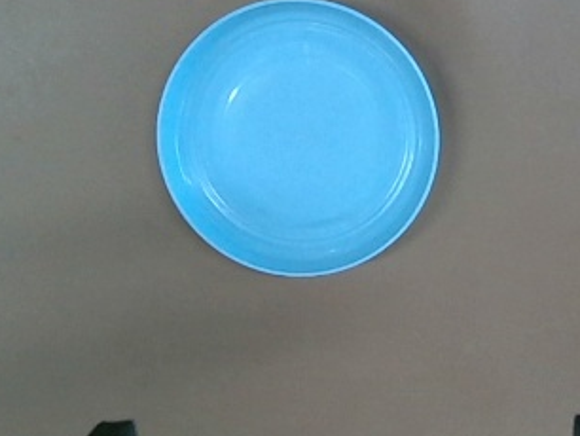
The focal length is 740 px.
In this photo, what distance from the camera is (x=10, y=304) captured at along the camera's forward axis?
602 millimetres

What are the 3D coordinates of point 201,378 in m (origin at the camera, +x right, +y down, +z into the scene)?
(-0.065, 0.122, 0.597)

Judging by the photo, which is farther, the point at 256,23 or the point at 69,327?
the point at 69,327

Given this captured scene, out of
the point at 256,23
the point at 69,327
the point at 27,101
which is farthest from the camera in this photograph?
the point at 69,327

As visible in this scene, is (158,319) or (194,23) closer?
(194,23)

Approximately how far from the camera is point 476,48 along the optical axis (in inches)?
20.08

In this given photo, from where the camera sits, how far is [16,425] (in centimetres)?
62.6

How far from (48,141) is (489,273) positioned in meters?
0.34

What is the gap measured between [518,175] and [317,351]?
0.20 metres

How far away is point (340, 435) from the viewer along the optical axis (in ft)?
1.95

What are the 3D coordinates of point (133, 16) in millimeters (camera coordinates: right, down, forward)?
(-110, -145, 538)

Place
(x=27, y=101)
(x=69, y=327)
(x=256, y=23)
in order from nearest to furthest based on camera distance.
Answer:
(x=256, y=23)
(x=27, y=101)
(x=69, y=327)

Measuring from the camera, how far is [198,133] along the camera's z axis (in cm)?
54.1

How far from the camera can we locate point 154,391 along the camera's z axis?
60.5cm

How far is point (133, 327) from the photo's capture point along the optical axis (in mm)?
594

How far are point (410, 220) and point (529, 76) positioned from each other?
0.447 feet

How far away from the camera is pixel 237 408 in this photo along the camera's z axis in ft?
1.97

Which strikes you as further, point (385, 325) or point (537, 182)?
point (385, 325)

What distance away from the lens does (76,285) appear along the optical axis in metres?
0.59

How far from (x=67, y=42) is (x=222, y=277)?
20.5cm

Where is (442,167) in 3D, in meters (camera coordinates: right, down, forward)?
(0.113, -0.037, 0.534)

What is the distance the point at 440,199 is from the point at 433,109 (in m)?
0.07
